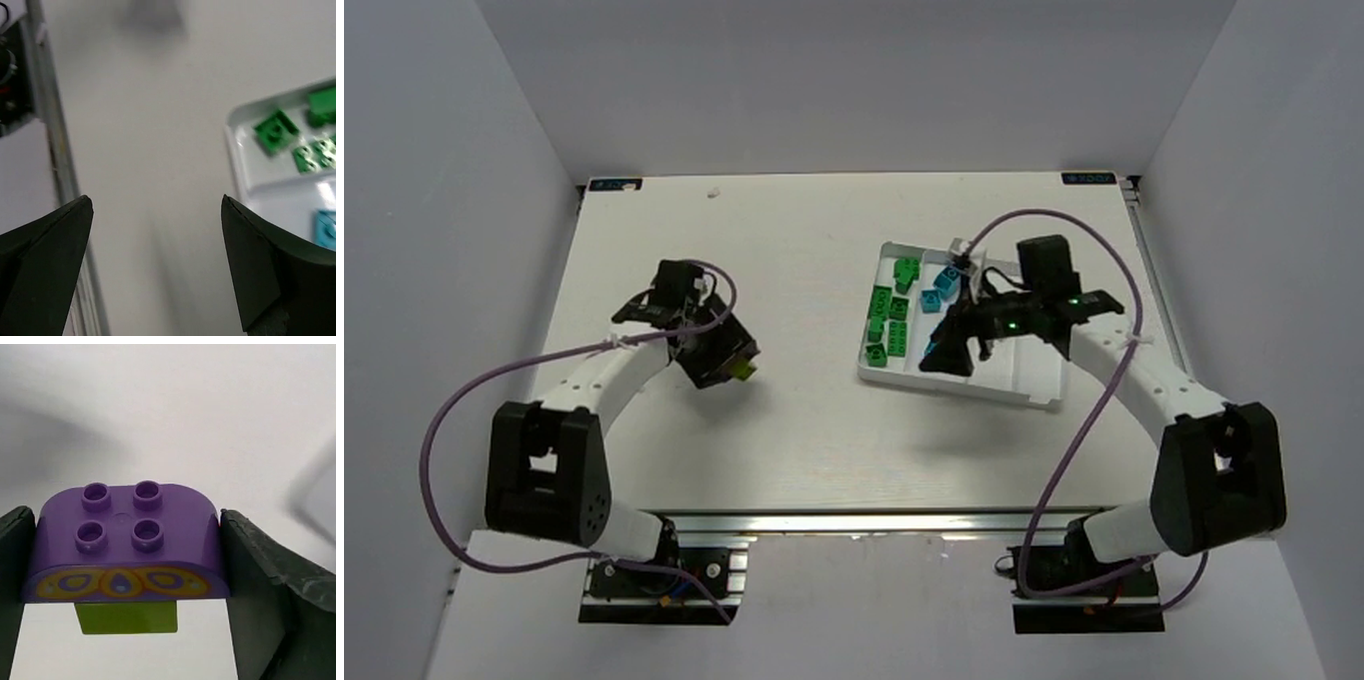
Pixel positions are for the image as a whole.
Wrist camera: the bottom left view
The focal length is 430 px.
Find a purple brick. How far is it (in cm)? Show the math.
Location: (127, 537)
Opposite edges: (35, 544), (218, 539)
Size in pixels = √((218 − 35)² + (544 − 539)²) = 183 px
Real size ≈ 5.4 cm
Depth = focal length × real size ÷ size in pixels = 430 × 5.4 ÷ 183 = 12.7 cm
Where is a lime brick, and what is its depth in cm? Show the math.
Location: (127, 617)
Opposite edges: (79, 620), (177, 616)
Size in pixels = √((177 − 79)² + (620 − 616)²) = 98 px
Real size ≈ 3.2 cm
Depth = focal length × real size ÷ size in pixels = 430 × 3.2 ÷ 98 = 14.0 cm
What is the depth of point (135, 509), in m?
0.130
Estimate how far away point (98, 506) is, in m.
0.128
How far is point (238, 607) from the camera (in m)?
0.117
